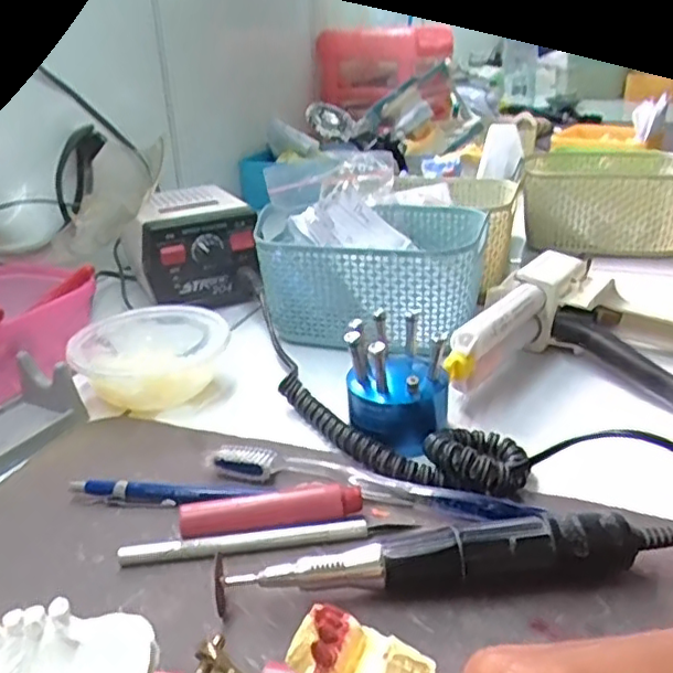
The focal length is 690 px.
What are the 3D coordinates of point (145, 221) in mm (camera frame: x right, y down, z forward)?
(-161, -97, 577)

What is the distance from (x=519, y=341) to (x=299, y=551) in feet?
0.83

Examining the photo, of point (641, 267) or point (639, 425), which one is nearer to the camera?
point (639, 425)

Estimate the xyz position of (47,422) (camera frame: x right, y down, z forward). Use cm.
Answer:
(-18.0, 5.3, 42.9)

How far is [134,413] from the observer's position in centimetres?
44.2

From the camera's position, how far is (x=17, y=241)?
586mm

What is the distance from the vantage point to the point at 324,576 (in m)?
0.28

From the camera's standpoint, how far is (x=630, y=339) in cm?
48.4

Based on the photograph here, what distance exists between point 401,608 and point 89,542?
0.15 metres

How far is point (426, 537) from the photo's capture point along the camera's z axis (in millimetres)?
290

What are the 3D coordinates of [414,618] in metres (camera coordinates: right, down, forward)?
(0.032, 0.115, 0.281)

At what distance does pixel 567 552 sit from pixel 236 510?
0.15 meters

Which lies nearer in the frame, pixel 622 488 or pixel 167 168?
pixel 622 488

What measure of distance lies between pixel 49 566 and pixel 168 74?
0.57 m

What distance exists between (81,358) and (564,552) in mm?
311

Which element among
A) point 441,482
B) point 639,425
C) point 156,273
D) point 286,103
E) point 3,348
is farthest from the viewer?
point 286,103

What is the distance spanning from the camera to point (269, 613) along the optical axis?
0.946 ft

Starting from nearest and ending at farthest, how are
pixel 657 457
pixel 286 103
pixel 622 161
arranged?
pixel 657 457, pixel 622 161, pixel 286 103

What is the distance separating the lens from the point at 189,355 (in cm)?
48.5

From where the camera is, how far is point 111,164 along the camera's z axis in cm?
65.8

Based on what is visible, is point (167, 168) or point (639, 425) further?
point (167, 168)

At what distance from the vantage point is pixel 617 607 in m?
0.28

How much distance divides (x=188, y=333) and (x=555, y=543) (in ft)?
0.99
